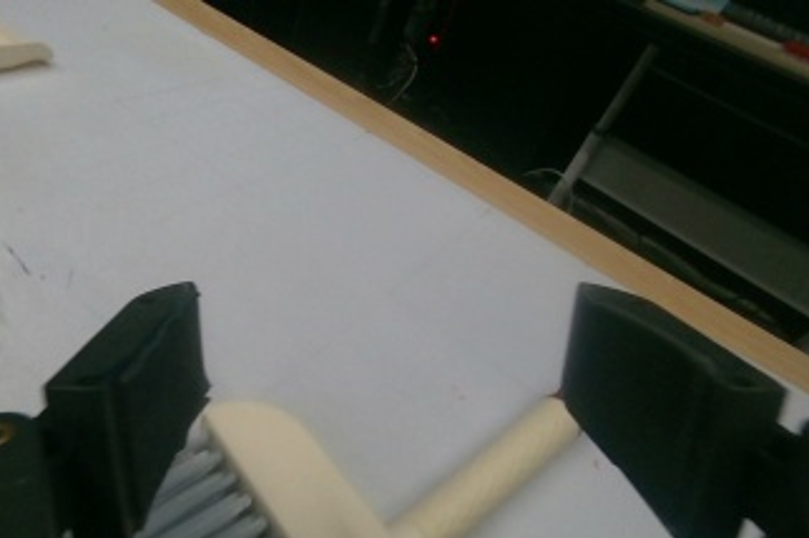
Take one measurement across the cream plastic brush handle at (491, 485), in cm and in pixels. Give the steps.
Real size ~ 1.9 cm
Opposite edges: (472, 463), (503, 499)
Size in the image = sqrt((503 - 472)**2 + (499 - 463)**2) = 48 px
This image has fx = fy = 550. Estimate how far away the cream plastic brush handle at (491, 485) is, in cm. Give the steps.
Distance = focal length * real size / size in the image = 550 * 1.9 / 48 = 21.8 cm
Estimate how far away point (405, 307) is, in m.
0.30
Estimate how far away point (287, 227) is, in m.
0.33
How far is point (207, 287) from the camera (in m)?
0.28
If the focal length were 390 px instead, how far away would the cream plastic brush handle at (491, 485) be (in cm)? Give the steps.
Distance = focal length * real size / size in the image = 390 * 1.9 / 48 = 15.4 cm
